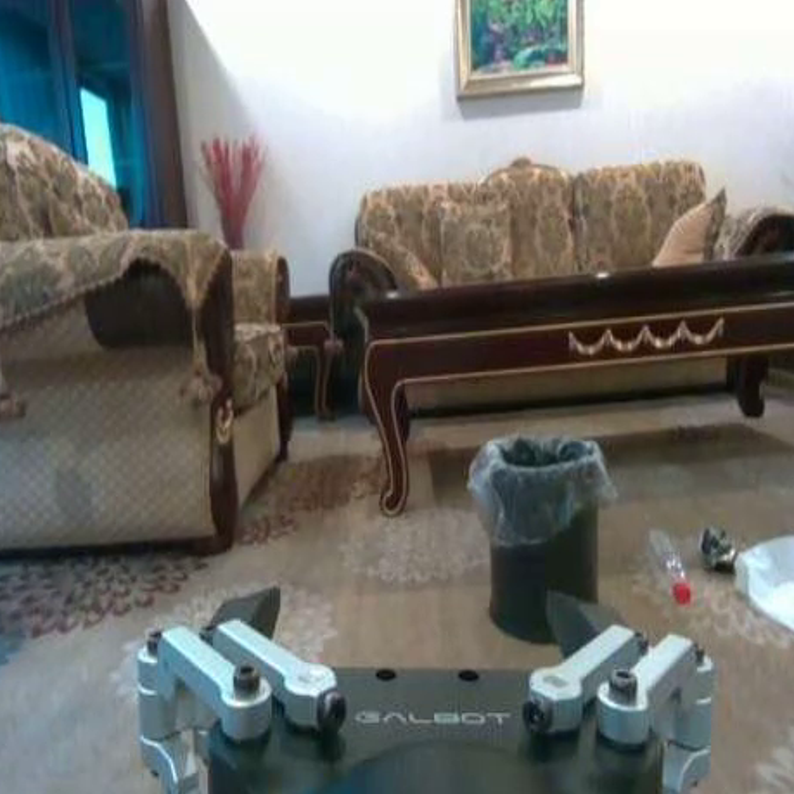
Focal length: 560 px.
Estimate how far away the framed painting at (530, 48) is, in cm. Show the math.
Physical size: about 76.0 cm
Opposite edges: (457, 48), (582, 48)
Apparent size = 582 - 457 = 125 px
Distance from the camera = focal length * physical size / apparent size = 560 * 76.0 / 125 = 340.5 cm
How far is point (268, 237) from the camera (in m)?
3.581
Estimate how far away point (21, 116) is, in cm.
321.1
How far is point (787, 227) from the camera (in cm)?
258.4
